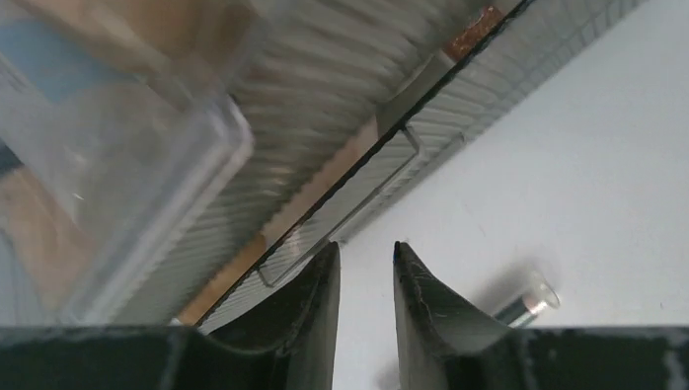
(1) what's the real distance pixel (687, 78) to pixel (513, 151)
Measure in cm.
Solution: 6.9 cm.
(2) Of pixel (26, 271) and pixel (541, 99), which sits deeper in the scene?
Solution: Pixel (541, 99).
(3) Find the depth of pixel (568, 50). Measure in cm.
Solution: 15.9 cm.
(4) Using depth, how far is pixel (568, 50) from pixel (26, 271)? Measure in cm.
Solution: 20.2 cm.
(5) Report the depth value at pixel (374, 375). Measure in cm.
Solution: 24.9 cm.
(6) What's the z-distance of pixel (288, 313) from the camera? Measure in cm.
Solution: 8.5 cm.
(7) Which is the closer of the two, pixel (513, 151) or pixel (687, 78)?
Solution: Pixel (687, 78).
